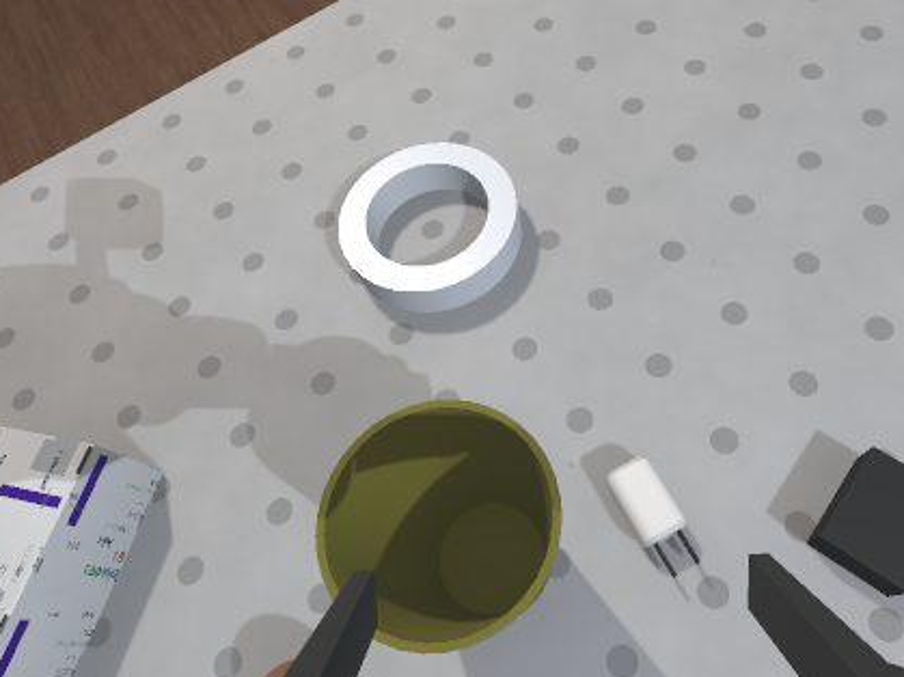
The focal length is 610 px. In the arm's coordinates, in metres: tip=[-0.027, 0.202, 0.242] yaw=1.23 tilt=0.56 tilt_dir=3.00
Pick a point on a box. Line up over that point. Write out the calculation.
Box: pixel (9, 606)
Where the gripper would land: (584, 615)
Offset right in the image ≈ -0.252 m
Offset up in the image ≈ 0.014 m
Image right, in the arm's axes = (cos(yaw), sin(yaw)) = (cos(1.23), sin(1.23)) = (0.334, 0.942)
Image up, in the arm's axes = (-sin(yaw), cos(yaw)) = (-0.942, 0.334)
Move = offset right × image right + offset up × image up = -0.252 × (0.334, 0.942) + 0.014 × (-0.942, 0.334) = (-0.097, -0.233) m
Goal = tip + move = (-0.027, 0.202) + (-0.097, -0.233) = (-0.124, -0.031) m
Length of the move = √((-0.097)² + (-0.233)²) = 0.252 m
Lined up before moving (within 0.02 m)? 0.252 ≥ 0.02, so no
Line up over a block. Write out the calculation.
Block: pixel (883, 522)
Where the gripper would land: (584, 615)
Offset right in the image ≈ 0.136 m
Offset up in the image ≈ 0.032 m
Image right, in the arm's axes = (cos(yaw), sin(yaw)) = (cos(1.23), sin(1.23)) = (0.334, 0.942)
Image up, in the arm's axes = (-sin(yaw), cos(yaw)) = (-0.942, 0.334)
Move = offset right × image right + offset up × image up = 0.136 × (0.334, 0.942) + 0.032 × (-0.942, 0.334) = (0.015, 0.139) m
Goal = tip + move = (-0.027, 0.202) + (0.015, 0.139) = (-0.012, 0.341) m
Length of the move = √(0.015² + 0.139²) = 0.140 m
Lined up before moving (within 0.02 m)? 0.140 ≥ 0.02, so no
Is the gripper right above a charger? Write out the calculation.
Charger: pixel (648, 507)
Where the gripper would land: (584, 615)
Offset right in the image ≈ 0.034 m
Offset up in the image ≈ 0.045 m
Image right, in the arm's axes = (cos(yaw), sin(yaw)) = (cos(1.23), sin(1.23)) = (0.334, 0.942)
Image up, in the arm's axes = (-sin(yaw), cos(yaw)) = (-0.942, 0.334)
Move = offset right × image right + offset up × image up = 0.034 × (0.334, 0.942) + 0.045 × (-0.942, 0.334) = (-0.031, 0.047) m
Goal = tip + move = (-0.027, 0.202) + (-0.031, 0.047) = (-0.058, 0.249) m
Length of the move = √((-0.031)² + 0.047²) = 0.056 m
Lined up (within 0.02 m)? 0.056 ≥ 0.02, so no
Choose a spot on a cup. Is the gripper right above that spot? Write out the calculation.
Cup: pixel (443, 522)
Where the gripper would land: (584, 615)
Offset right in the image ≈ -0.066 m
Offset up in the image ≈ 0.046 m
Image right, in the arm's axes = (cos(yaw), sin(yaw)) = (cos(1.23), sin(1.23)) = (0.334, 0.942)
Image up, in the arm's axes = (-sin(yaw), cos(yaw)) = (-0.942, 0.334)
Move = offset right × image right + offset up × image up = -0.066 × (0.334, 0.942) + 0.046 × (-0.942, 0.334) = (-0.065, -0.047) m
Goal = tip + move = (-0.027, 0.202) + (-0.065, -0.047) = (-0.092, 0.155) m
Length of the move = √((-0.065)² + (-0.047)²) = 0.080 m
Lined up (within 0.02 m)? 0.080 ≥ 0.02, so no
